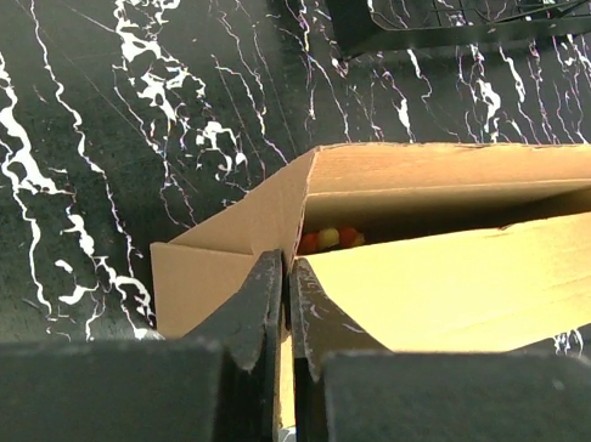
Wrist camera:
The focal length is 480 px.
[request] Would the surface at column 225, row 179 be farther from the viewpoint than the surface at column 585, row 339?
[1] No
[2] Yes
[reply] 1
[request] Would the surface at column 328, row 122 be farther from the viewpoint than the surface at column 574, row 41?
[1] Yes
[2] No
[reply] 2
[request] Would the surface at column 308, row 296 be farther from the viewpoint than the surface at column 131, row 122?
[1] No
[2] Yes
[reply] 1
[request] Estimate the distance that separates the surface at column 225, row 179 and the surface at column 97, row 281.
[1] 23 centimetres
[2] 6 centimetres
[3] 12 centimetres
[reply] 3
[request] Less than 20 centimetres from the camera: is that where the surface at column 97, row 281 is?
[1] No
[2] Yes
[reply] 1
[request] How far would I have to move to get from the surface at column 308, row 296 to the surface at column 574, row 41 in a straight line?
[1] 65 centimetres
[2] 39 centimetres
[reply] 1
